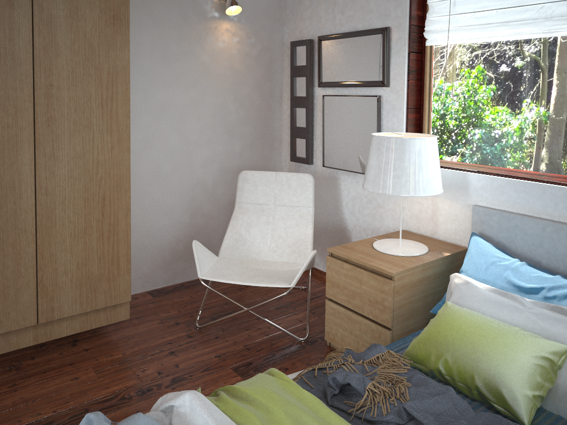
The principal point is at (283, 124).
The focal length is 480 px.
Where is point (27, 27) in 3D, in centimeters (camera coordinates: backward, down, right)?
(-213, -43, -113)

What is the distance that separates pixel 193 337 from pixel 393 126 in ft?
5.38

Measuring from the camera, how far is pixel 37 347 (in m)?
2.45

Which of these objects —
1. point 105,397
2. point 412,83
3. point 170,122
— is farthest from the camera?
point 170,122

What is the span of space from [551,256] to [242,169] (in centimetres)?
207

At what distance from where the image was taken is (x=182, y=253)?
331cm

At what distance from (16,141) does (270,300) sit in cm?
142

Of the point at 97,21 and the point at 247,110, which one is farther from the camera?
the point at 247,110

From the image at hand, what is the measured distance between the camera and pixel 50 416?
1.93 m

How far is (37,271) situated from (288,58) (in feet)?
7.32

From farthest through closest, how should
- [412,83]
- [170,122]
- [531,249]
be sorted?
[170,122]
[412,83]
[531,249]

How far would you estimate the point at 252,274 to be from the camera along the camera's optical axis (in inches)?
107

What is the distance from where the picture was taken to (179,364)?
2.32 metres

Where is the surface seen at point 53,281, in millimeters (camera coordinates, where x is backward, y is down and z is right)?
(-2253, 733, -1070)

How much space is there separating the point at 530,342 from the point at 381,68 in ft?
5.67

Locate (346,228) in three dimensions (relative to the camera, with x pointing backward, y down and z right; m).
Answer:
(-3.25, 0.70, 0.42)

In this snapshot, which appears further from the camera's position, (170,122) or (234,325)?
(170,122)

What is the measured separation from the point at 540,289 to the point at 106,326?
2193mm

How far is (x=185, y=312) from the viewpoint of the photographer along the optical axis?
113 inches

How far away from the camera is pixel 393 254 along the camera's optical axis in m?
2.38

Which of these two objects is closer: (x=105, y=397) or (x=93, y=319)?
(x=105, y=397)

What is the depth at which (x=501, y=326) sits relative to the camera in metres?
1.68

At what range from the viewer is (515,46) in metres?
2.46
